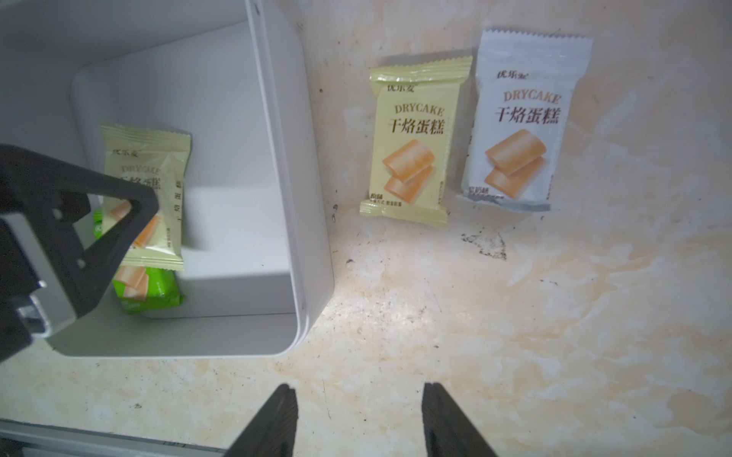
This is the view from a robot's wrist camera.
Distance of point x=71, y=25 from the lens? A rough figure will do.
It's about 5 in away.

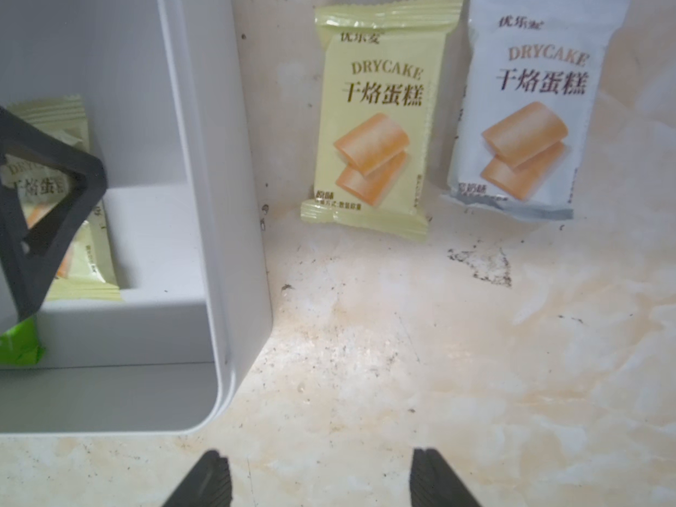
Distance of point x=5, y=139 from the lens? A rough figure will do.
It's about 4 in away.

